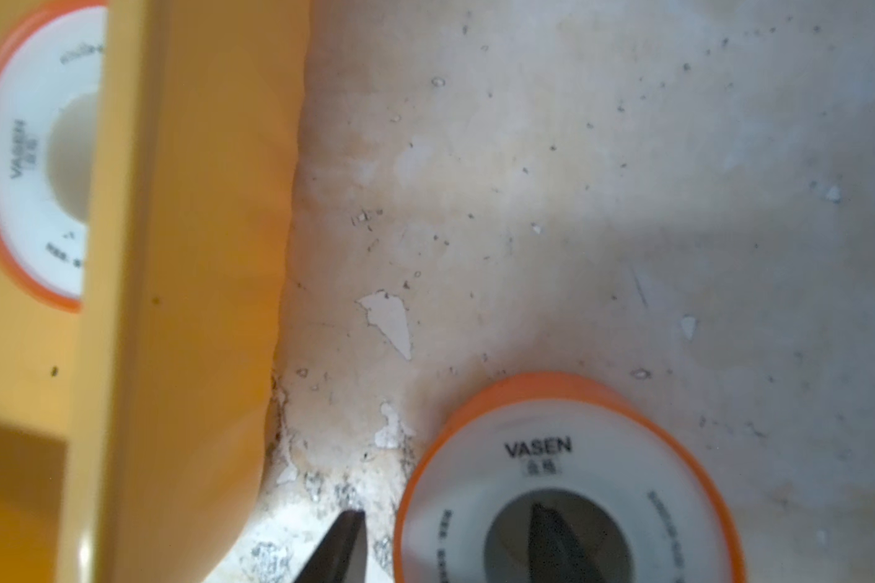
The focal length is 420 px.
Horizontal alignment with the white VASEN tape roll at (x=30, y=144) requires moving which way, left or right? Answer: Left for the white VASEN tape roll at (x=30, y=144).
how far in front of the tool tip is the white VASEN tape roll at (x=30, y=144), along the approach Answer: 4.2 cm along the approach axis.
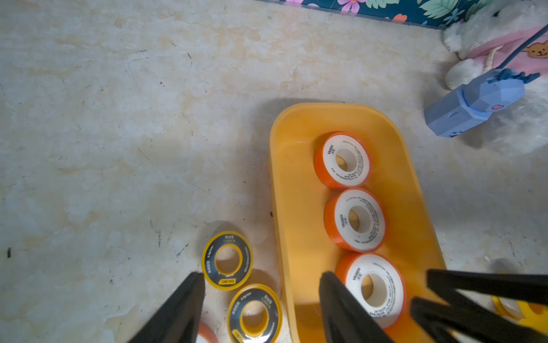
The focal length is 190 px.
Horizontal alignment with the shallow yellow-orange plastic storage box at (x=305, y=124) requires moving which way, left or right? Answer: Right for the shallow yellow-orange plastic storage box.
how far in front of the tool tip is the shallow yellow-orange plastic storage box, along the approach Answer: 17.8 cm along the approach axis.
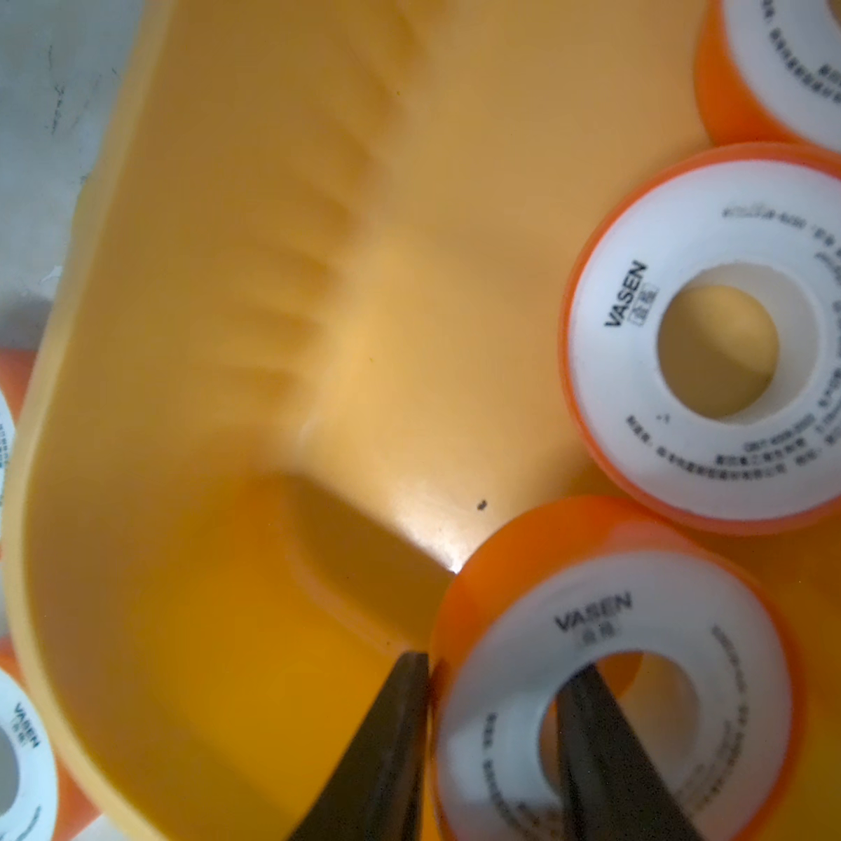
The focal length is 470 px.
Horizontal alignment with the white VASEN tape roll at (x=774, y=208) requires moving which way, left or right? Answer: Right for the white VASEN tape roll at (x=774, y=208).
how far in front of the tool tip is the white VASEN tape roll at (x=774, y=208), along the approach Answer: 3.4 cm along the approach axis.
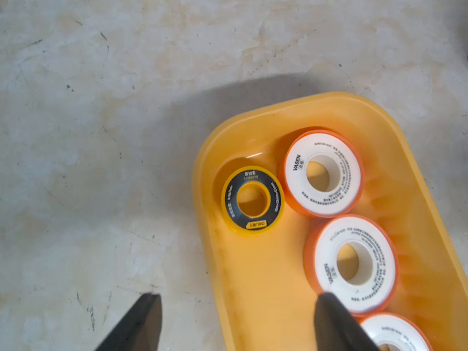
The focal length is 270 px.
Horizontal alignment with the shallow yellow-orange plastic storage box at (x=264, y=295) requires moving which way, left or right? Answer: Right for the shallow yellow-orange plastic storage box.
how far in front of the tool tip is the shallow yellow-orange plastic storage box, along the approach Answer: 8.7 cm along the approach axis.
